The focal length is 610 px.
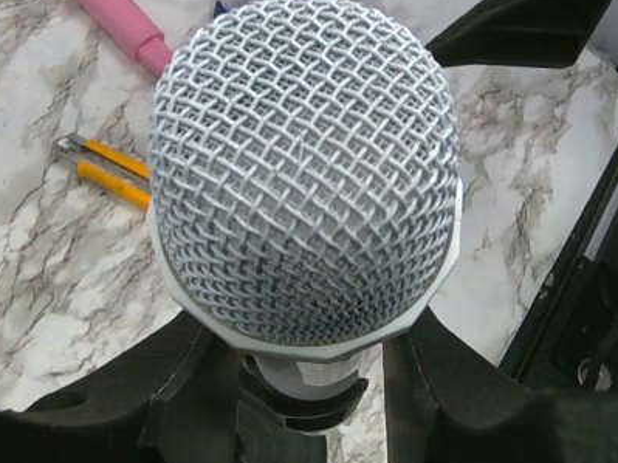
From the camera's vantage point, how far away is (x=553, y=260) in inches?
20.51

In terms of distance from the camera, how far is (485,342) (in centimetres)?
47.4

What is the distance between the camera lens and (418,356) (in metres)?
0.091

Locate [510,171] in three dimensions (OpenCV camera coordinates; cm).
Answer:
(18.5, -5.6, 54.8)

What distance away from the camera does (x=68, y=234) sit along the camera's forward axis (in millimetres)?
429

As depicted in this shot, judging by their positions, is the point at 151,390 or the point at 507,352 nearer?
the point at 151,390

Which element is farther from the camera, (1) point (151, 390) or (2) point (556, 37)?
(2) point (556, 37)

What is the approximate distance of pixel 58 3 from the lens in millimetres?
500

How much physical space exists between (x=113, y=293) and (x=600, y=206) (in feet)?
1.425

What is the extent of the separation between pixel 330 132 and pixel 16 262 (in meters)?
0.391

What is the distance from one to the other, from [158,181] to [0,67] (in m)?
0.450

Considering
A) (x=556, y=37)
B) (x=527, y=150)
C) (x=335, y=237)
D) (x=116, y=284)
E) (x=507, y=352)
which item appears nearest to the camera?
(x=335, y=237)

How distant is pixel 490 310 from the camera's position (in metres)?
0.486

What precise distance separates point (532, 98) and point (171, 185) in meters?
0.576

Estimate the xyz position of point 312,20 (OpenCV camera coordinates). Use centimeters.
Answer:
(0.0, -3.0, 8.5)

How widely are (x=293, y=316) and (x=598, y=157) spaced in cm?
58.0

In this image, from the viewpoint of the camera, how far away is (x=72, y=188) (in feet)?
1.453

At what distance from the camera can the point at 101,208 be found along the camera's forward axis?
0.442m

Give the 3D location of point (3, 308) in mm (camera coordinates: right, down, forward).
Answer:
(-196, 50, 401)

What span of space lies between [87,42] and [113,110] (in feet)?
0.221

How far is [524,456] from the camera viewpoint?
1.24 inches

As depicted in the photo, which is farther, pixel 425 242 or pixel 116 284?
pixel 116 284

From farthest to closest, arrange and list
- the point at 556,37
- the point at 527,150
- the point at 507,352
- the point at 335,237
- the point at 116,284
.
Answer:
1. the point at 527,150
2. the point at 507,352
3. the point at 116,284
4. the point at 556,37
5. the point at 335,237
